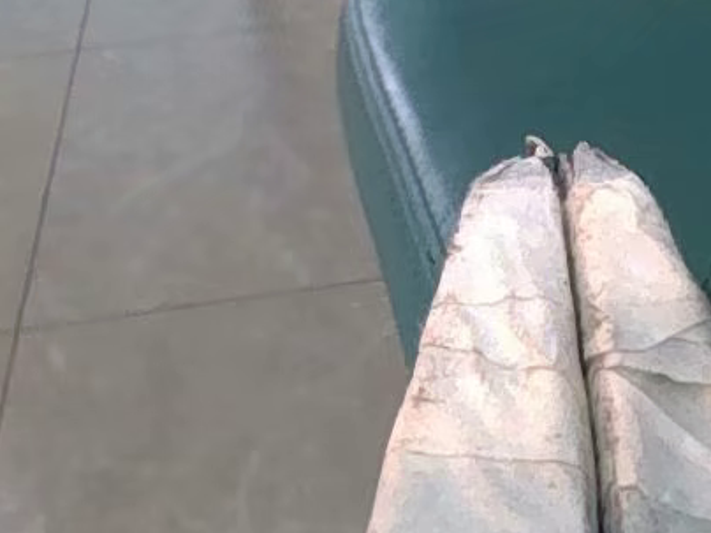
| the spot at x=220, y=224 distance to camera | 1.26 meters. |
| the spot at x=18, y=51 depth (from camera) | 1.59 meters. |
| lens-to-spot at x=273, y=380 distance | 1.07 meters. |
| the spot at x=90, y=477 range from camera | 1.01 meters. |
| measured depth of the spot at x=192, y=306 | 1.16 meters. |
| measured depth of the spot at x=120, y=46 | 1.58 meters. |
